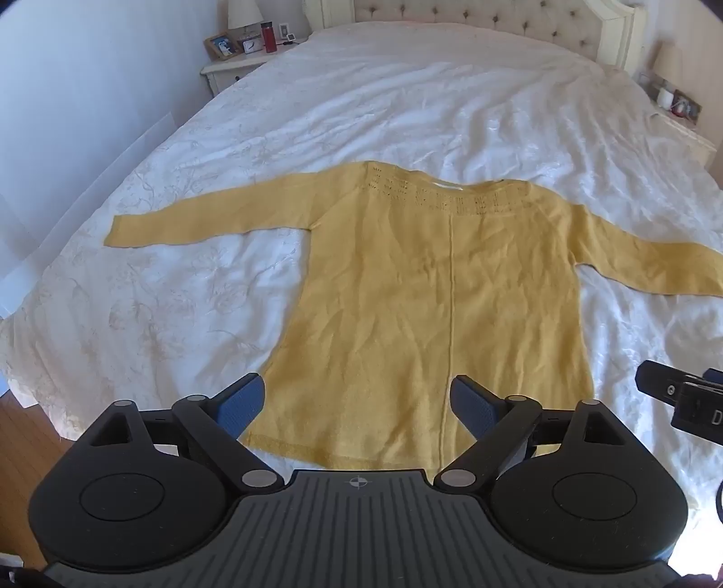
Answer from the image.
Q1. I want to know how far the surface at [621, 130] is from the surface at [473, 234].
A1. About 0.775 m apart.

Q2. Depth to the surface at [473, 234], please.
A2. Looks like 0.482 m.

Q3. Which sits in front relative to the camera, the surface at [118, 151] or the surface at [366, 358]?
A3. The surface at [366, 358], by the look of it.

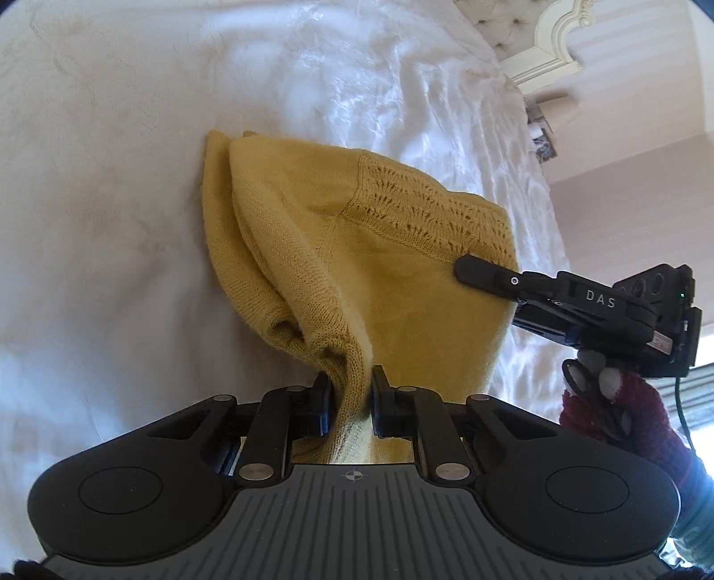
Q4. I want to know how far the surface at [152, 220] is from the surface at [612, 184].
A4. About 2.642 m apart.

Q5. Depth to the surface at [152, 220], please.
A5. Looks like 0.150 m.

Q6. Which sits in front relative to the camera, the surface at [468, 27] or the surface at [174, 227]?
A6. The surface at [174, 227], by the look of it.

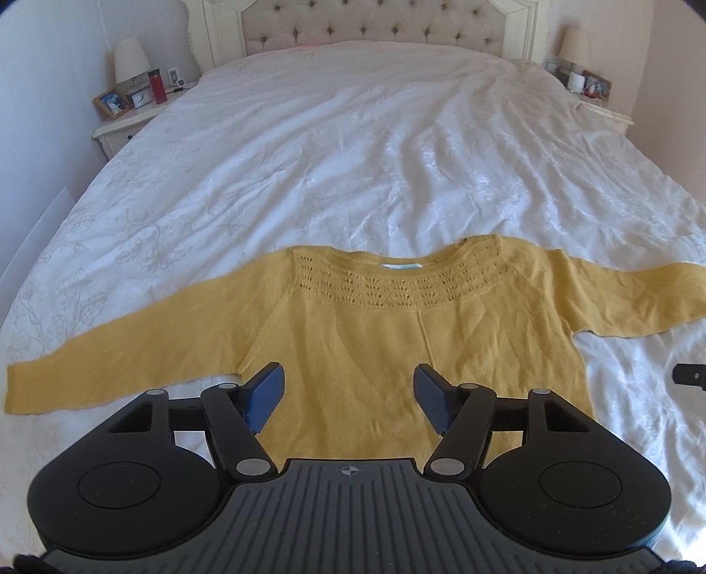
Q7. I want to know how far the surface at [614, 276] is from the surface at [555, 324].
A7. About 0.188 m apart.

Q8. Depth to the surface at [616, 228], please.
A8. Looks like 0.466 m.

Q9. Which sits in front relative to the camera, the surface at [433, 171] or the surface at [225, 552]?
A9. The surface at [225, 552], by the look of it.

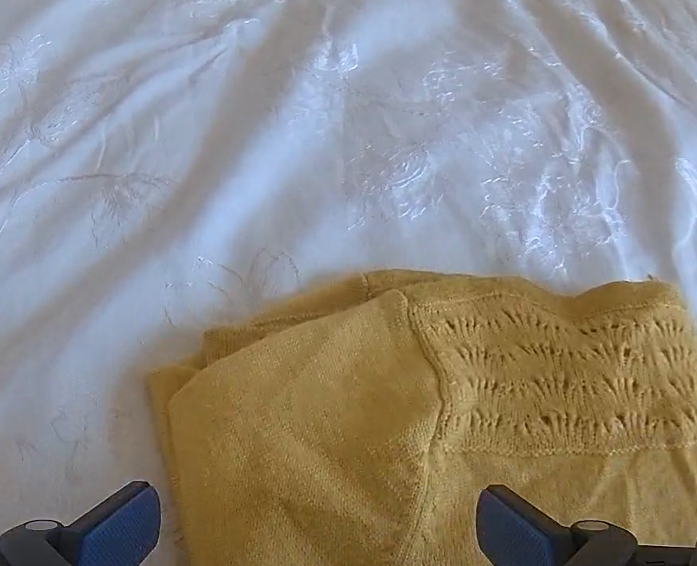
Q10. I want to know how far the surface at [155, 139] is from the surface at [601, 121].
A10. About 0.266 m apart.

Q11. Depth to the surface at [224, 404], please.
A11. Looks like 0.202 m.

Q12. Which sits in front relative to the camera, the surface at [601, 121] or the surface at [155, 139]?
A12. The surface at [155, 139], by the look of it.

